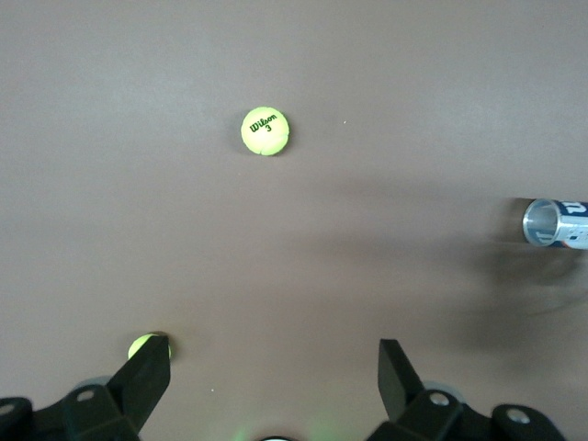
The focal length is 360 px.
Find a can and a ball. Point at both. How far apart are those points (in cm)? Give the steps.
Can: pixel (552, 222), depth ≈ 53.7 cm
Ball: pixel (264, 129), depth ≈ 49.1 cm
Offset across the image ≈ 45.3 cm
Depth offset = 53.7 - 49.1 = 4.6 cm
Straight-line distance = √(offset across the image² + depth offset²) = √(45.3² + 4.6²) = 45.5 cm
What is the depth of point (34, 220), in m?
0.574
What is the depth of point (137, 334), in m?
0.625
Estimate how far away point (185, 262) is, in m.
0.597
